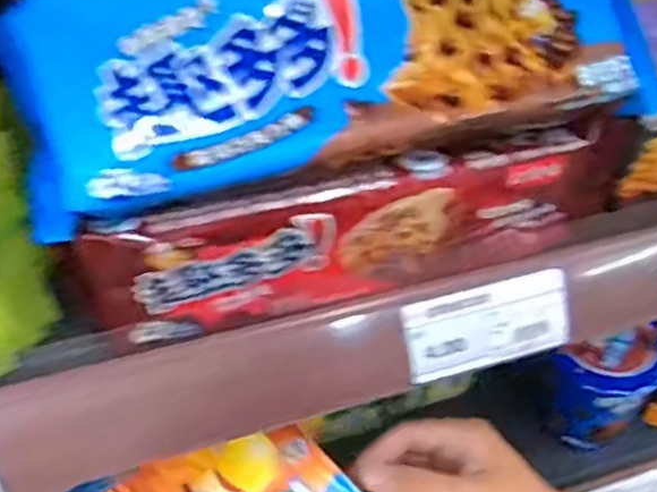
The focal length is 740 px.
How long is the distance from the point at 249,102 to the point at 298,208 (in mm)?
40

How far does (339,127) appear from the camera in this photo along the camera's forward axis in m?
0.257

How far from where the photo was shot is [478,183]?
287 millimetres

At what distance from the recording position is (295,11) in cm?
26.7

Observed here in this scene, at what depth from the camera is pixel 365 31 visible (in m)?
0.269

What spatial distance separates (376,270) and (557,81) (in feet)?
0.341

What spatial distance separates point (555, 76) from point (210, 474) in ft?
0.833

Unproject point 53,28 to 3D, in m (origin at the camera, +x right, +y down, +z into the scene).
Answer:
(-0.083, -0.066, 0.252)

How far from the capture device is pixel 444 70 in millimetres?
266

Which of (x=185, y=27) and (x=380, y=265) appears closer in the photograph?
(x=185, y=27)

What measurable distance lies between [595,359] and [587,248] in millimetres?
181

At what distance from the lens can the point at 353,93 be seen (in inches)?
10.36

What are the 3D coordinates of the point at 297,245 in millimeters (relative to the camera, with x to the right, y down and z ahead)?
(-11, 0, 284)

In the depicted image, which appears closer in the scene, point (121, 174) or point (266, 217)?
point (121, 174)

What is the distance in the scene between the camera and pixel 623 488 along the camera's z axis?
57.3 cm

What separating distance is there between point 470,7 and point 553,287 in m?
0.131

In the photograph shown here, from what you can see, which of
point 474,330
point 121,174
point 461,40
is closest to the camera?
point 121,174

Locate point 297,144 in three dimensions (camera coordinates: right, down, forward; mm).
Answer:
(-9, -33, 254)

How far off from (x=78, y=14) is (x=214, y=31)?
0.134 ft

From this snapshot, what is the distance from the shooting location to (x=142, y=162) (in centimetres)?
24.7

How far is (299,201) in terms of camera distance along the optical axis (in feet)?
0.892

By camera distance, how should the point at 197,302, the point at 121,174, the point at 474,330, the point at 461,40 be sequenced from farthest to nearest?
1. the point at 474,330
2. the point at 197,302
3. the point at 461,40
4. the point at 121,174
